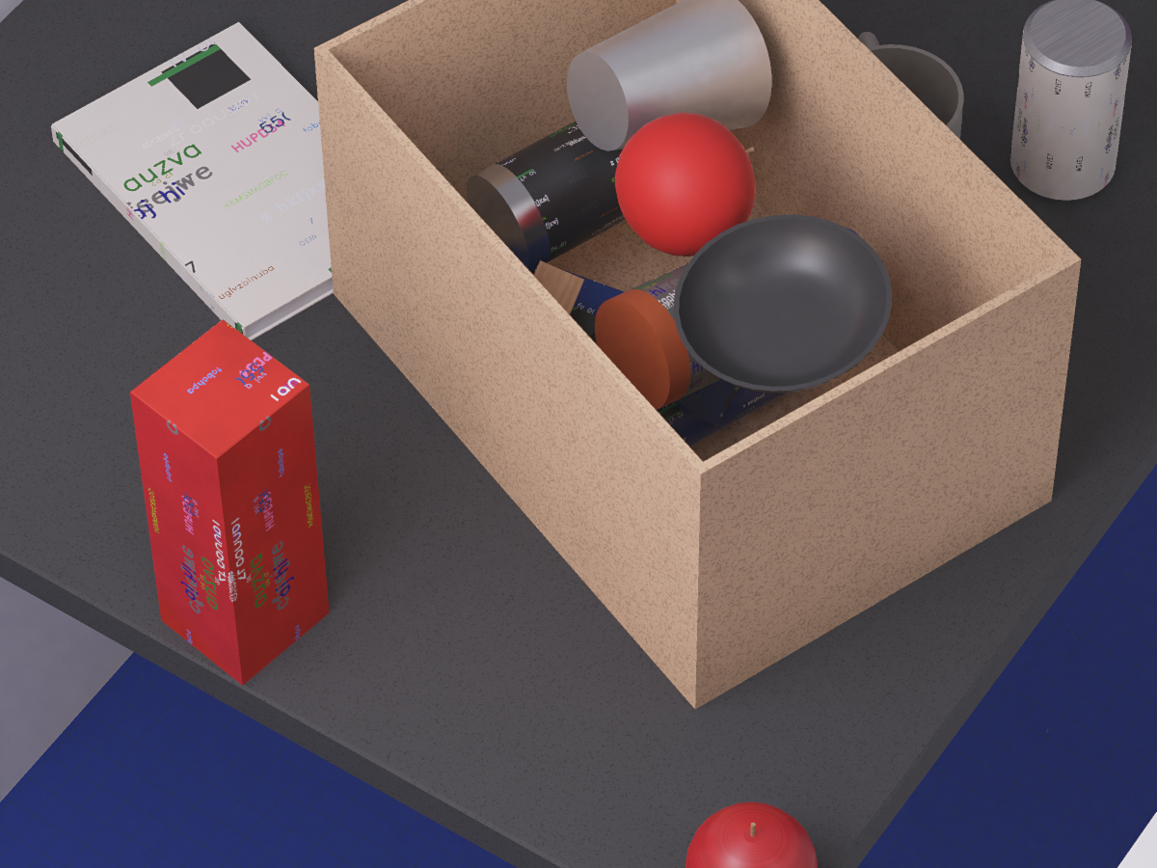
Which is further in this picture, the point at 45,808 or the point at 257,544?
the point at 45,808

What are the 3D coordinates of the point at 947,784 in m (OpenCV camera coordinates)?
(0.288, 0.273, 3.518)

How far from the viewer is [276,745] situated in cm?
354.6

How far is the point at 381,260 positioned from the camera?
2672mm

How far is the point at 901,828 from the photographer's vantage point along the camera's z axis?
11.461ft

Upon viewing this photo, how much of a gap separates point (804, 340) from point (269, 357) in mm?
305

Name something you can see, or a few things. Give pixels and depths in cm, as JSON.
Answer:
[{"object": "bowl", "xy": [782, 303], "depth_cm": 255.4}, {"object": "cup", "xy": [672, 72], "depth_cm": 262.6}]

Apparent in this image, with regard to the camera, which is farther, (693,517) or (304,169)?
(304,169)

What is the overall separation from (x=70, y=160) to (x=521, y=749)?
1.749 ft

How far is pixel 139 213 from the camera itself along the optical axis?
9.164 ft

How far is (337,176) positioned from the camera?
8.748ft

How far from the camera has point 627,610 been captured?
8.519ft

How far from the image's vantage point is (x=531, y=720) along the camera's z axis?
8.446 ft

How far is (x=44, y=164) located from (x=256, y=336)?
0.199 meters

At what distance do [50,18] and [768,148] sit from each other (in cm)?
49.4

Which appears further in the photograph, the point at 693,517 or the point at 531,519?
the point at 531,519

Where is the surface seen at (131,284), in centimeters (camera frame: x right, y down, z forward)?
(-27.5, -9.2, 277.8)

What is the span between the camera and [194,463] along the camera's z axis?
96.40 inches
